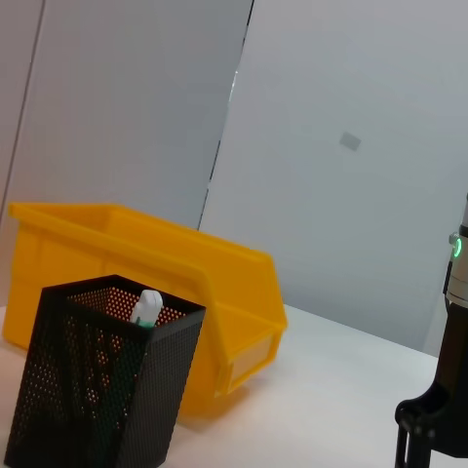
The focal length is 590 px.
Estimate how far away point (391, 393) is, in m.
0.64
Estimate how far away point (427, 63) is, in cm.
90.4
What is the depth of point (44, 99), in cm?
56.7
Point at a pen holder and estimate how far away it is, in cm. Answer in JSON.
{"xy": [97, 381], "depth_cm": 33.0}
